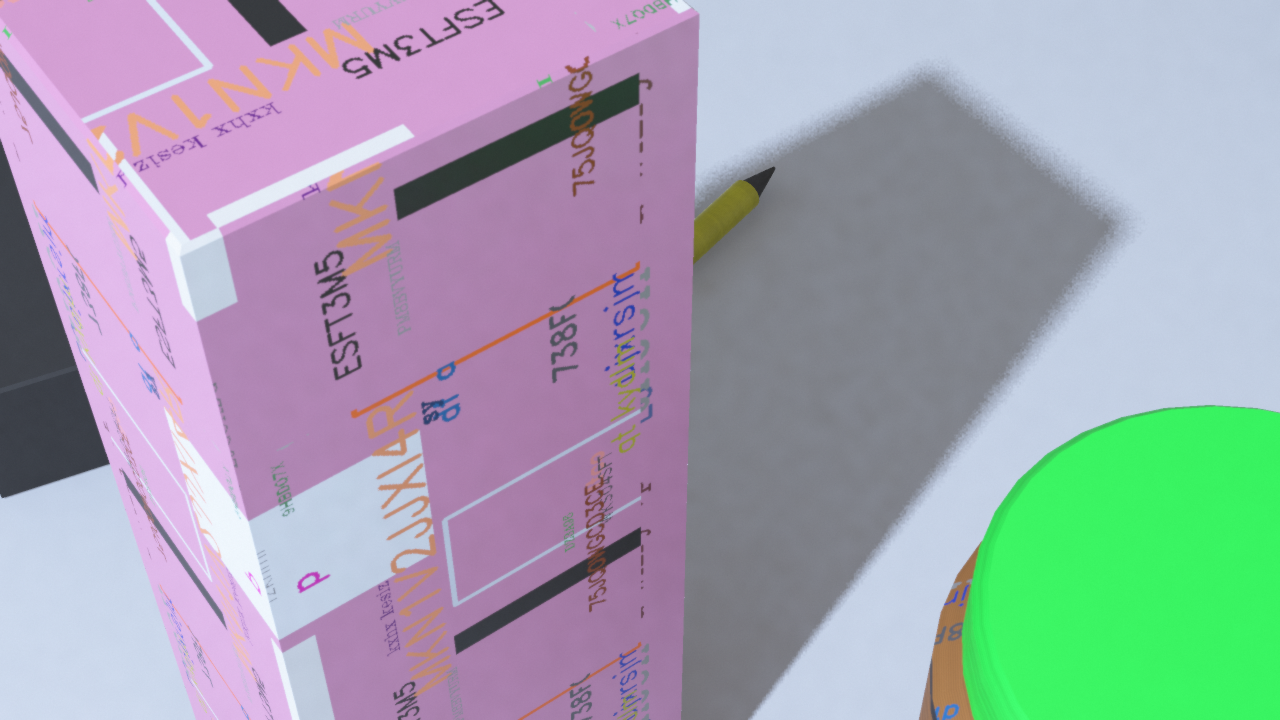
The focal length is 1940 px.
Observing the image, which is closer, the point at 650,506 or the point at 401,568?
the point at 401,568

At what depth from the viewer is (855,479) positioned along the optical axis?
1.536 feet

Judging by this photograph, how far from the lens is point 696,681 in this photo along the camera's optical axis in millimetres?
431

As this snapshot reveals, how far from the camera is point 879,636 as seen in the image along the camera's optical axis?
43.8cm

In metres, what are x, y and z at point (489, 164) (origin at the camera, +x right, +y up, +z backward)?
(-0.019, 0.025, -0.243)

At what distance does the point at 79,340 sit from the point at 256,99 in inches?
3.41

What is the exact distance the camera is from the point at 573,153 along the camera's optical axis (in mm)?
252

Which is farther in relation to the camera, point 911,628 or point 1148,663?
point 911,628

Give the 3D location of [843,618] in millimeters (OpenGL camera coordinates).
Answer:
(46, -59, -442)

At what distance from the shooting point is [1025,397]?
1.591 ft

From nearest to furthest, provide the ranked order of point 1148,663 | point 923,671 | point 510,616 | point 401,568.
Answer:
1. point 1148,663
2. point 401,568
3. point 510,616
4. point 923,671

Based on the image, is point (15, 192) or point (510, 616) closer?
point (510, 616)

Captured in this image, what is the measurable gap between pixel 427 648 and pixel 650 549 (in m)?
0.045

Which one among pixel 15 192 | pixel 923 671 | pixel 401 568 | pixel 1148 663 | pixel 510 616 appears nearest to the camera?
pixel 1148 663

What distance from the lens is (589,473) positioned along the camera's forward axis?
303 mm

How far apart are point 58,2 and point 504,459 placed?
3.53 inches

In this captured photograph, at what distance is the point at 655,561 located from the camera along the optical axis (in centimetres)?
33.4

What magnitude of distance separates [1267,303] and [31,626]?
0.319 m

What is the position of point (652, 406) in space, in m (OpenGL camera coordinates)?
(0.002, -0.007, -0.302)

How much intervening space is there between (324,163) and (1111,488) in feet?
0.399

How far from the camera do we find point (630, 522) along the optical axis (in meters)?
0.320

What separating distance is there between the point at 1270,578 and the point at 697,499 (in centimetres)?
21.2

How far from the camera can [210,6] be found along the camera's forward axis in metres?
0.249
